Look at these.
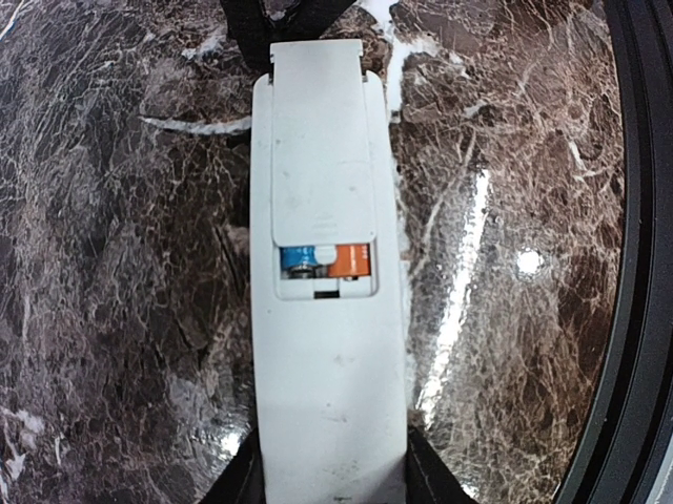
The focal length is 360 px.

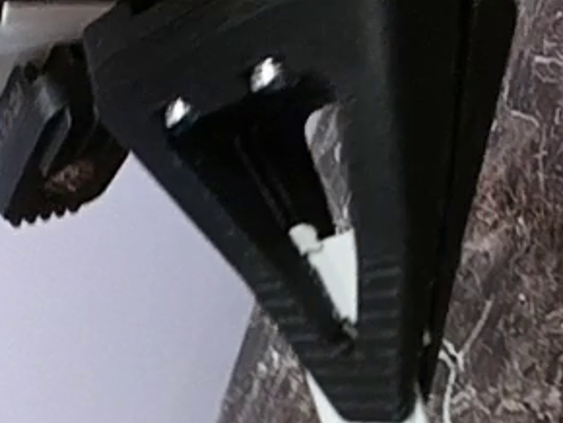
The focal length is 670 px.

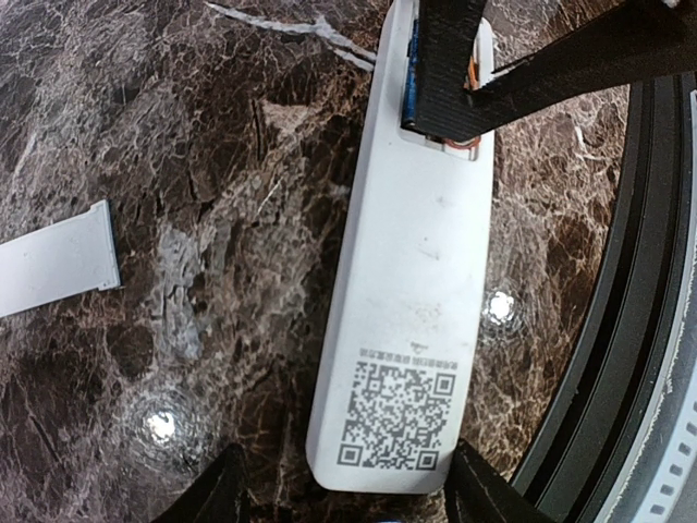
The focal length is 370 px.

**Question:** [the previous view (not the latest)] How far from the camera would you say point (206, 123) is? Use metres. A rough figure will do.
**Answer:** About 0.12 m.

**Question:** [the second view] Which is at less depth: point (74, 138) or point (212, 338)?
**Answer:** Point (74, 138).

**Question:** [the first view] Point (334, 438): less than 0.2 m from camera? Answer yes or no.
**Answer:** Yes.

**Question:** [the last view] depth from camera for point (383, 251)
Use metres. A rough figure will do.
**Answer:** About 0.09 m.

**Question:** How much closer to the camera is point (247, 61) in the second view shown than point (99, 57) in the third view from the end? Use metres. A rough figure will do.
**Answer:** 0.02 m.

